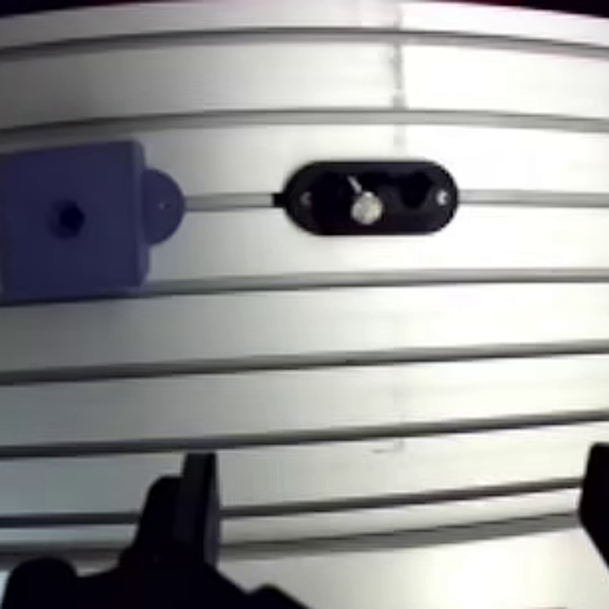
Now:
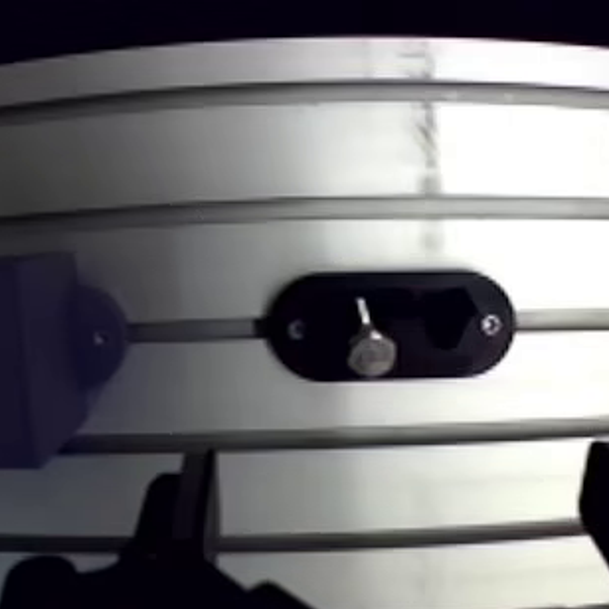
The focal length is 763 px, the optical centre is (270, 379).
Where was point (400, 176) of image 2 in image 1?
[377, 95]
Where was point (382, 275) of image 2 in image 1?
[365, 163]
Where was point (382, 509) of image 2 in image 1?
[364, 333]
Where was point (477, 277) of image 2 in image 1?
[433, 166]
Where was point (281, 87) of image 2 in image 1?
[289, 31]
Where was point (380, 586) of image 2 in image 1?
[365, 396]
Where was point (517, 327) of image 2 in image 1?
[459, 200]
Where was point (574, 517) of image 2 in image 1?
[507, 344]
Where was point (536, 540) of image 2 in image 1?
[480, 362]
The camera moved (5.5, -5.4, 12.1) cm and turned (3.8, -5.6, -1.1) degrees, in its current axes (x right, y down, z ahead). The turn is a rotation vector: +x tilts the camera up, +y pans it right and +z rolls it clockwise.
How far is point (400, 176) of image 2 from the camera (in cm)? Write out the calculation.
Match in image 1: (377, 95)
Lens distortion: too large to triangulate
Depth by eye ~ 30.8 cm
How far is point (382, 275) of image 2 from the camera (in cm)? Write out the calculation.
Match in image 1: (365, 163)
Lens distortion: too large to triangulate
Depth by eye ~ 31.3 cm
